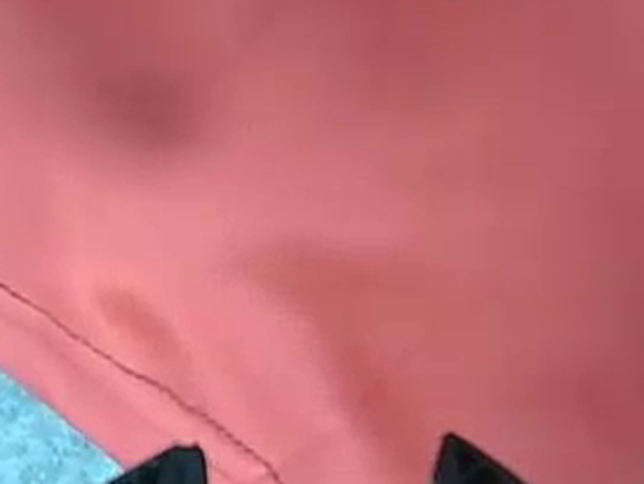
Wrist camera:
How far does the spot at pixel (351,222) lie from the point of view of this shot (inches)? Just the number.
7.4

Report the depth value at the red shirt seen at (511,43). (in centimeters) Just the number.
17.7

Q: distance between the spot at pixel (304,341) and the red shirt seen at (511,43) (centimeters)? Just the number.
6.3

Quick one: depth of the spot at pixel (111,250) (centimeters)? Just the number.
17.9

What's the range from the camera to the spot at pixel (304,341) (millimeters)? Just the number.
194

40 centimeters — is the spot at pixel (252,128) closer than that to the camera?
Yes

